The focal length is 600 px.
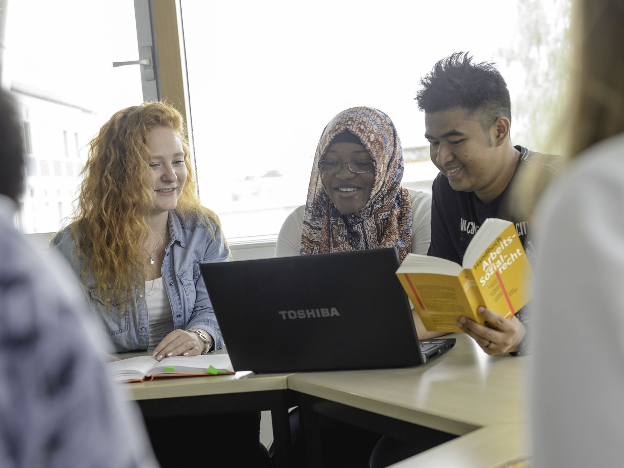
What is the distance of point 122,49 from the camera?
9.23 ft

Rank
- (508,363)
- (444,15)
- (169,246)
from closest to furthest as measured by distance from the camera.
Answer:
(508,363) → (169,246) → (444,15)

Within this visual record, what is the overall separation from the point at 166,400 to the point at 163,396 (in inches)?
0.6

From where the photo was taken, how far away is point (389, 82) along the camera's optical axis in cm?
269

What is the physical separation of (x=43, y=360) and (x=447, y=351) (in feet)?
4.00

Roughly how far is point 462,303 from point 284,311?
36 centimetres

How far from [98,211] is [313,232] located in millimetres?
743

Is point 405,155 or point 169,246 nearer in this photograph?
point 169,246

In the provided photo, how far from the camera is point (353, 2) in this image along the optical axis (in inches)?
106

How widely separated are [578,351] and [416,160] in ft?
8.21

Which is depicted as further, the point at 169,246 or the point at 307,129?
the point at 307,129

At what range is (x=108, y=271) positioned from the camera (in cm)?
187

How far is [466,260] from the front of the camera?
111cm

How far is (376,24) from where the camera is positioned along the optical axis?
267 cm

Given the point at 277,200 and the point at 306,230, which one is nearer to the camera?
the point at 306,230

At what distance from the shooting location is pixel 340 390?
1.15 m

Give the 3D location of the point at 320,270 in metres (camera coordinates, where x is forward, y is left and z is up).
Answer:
(1.20, -0.02, -0.07)

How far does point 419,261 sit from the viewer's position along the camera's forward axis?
1.15m

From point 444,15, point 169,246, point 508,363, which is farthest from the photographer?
point 444,15

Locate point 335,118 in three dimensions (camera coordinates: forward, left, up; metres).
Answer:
(2.12, -0.08, 0.41)

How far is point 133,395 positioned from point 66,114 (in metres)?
2.02

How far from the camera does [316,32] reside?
8.95 feet

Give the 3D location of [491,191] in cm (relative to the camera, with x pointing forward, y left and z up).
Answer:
(182, -54, 13)
